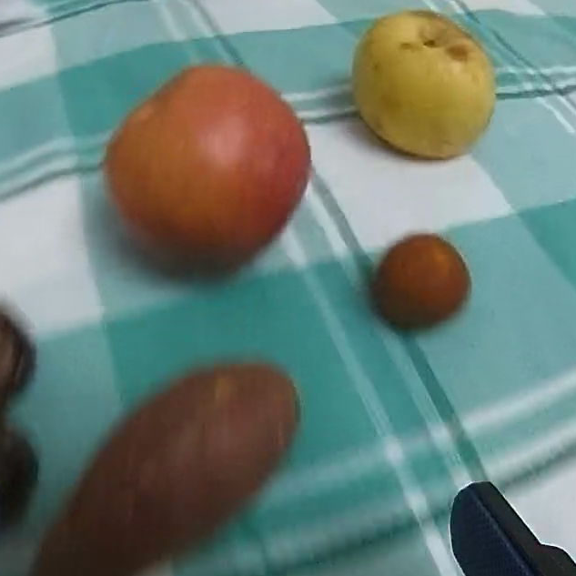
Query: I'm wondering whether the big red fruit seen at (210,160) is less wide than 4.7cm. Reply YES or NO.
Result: NO
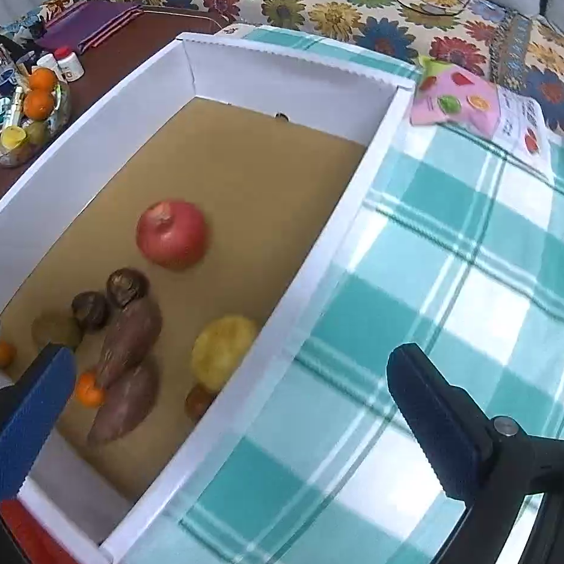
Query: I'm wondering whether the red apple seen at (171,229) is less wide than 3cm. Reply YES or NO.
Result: NO
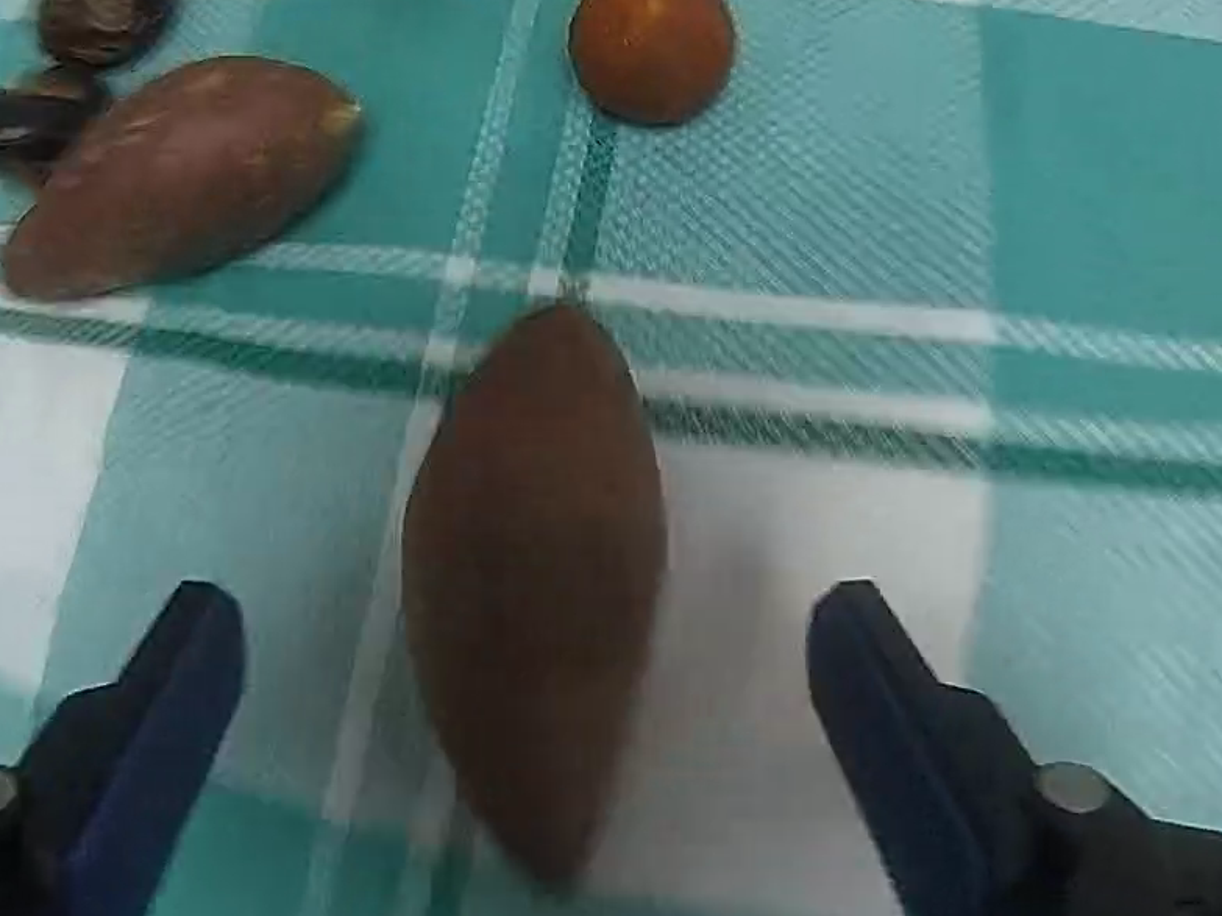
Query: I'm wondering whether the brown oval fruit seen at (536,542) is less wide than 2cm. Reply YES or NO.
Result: NO
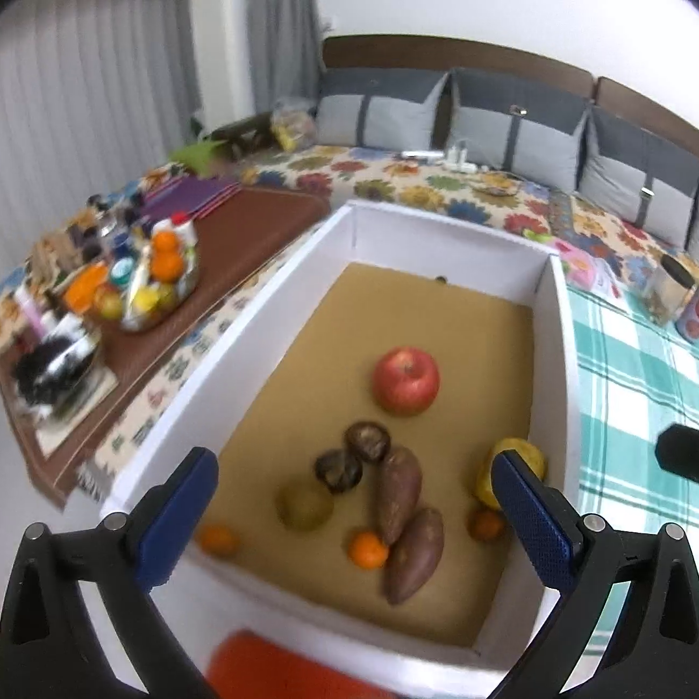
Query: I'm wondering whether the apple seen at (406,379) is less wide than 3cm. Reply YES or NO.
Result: NO
